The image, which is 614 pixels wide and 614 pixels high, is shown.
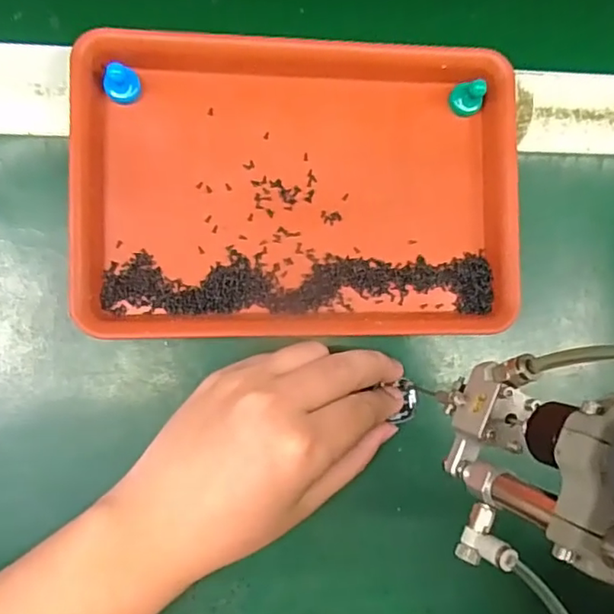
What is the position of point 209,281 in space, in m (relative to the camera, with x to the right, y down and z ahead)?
(-0.053, -0.014, 0.317)

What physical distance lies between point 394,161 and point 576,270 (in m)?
0.13

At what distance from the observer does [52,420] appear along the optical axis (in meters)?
0.30

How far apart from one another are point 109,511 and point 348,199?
20.1cm

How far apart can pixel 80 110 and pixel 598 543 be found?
28.9 centimetres

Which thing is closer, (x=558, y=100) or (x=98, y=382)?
(x=98, y=382)

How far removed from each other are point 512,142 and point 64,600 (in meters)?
0.32

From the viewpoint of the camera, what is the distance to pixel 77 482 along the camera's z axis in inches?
11.92

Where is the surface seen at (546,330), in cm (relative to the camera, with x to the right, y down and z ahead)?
(14.2, 1.4, 34.6)

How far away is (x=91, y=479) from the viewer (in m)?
0.30

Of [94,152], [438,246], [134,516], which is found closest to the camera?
[134,516]

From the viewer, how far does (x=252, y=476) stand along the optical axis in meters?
0.25

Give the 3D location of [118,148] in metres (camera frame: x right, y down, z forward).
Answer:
(-0.100, -0.084, 0.311)

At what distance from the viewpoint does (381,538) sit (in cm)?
32.8

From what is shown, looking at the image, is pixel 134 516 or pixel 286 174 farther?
pixel 286 174

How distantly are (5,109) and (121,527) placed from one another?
0.22m

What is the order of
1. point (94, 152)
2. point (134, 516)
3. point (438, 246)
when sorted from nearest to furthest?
1. point (134, 516)
2. point (94, 152)
3. point (438, 246)

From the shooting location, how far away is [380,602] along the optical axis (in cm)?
32.5

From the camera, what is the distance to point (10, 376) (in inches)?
11.96

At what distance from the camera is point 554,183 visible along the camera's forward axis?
1.145ft

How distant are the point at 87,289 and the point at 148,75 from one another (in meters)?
0.12

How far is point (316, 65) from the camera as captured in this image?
32.5 cm

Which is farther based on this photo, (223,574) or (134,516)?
(223,574)
